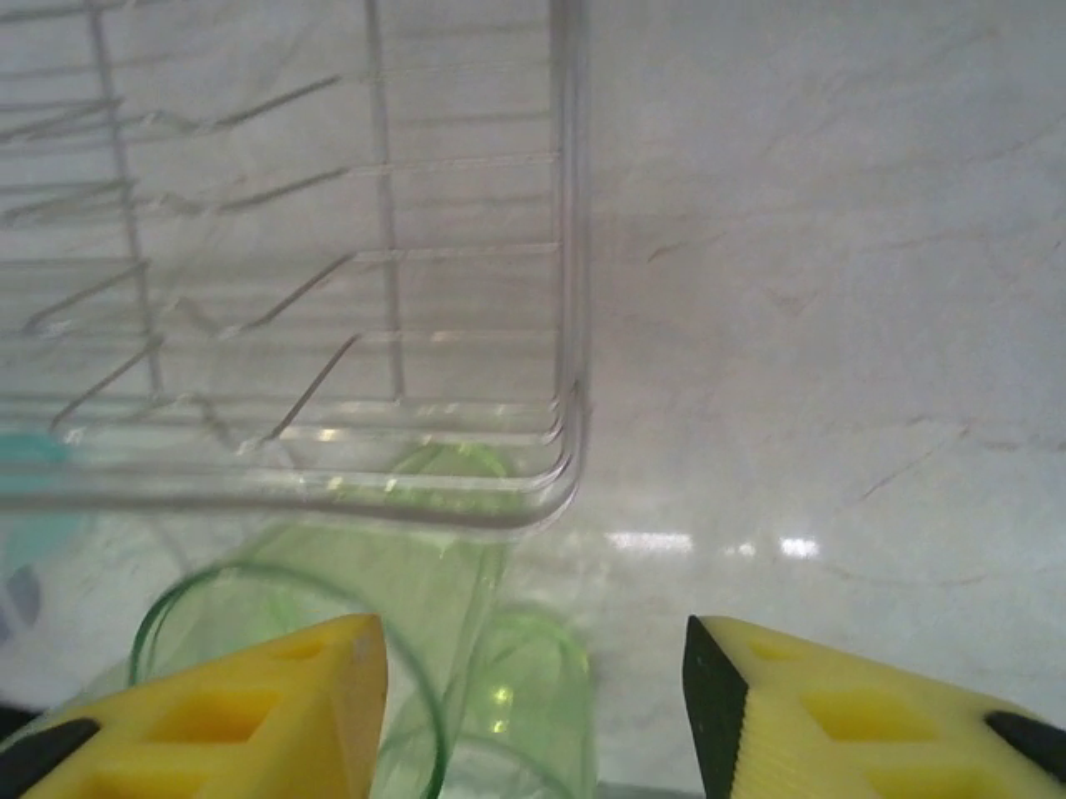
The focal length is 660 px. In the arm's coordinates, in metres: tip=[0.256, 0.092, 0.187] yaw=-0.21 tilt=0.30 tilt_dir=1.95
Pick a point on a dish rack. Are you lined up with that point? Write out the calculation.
Dish rack: at (293, 223)
Going straight down, the gripper lands at: (608, 399)
Gap right in the picture ≈ -0.131 m
Gap up in the picture ≈ 0.072 m
Picture right, in the arm's axes = (cos(yaw), sin(yaw)) = (cos(-0.21), sin(-0.21)) = (0.978, -0.208)
Picture up, in the arm's axes = (-sin(yaw), cos(yaw)) = (0.208, 0.978)
Move = gap right · picture right + gap up · picture up = -0.131 · (0.978, -0.208) + 0.072 · (0.208, 0.978) = (-0.113, 0.098) m
Target = tip + move = (0.256, 0.092) + (-0.113, 0.098) = (0.143, 0.190) m
Distance to move = √((-0.113)² + 0.098²) = 0.150 m
Lined up (within 0.02 m)? 0.150 ≥ 0.02, so no
